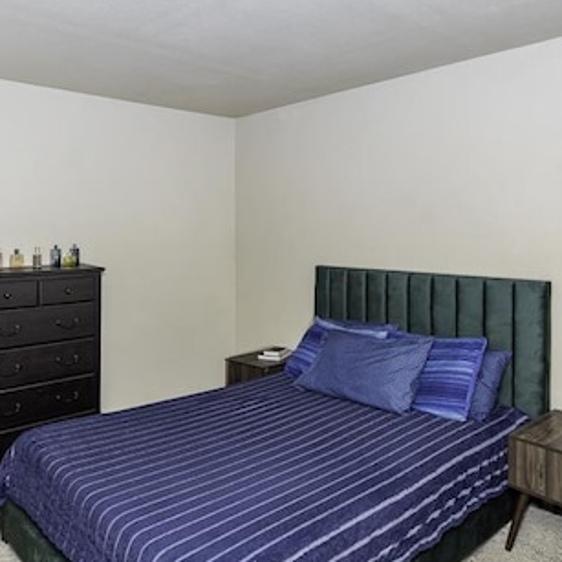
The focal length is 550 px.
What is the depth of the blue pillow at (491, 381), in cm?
296.9
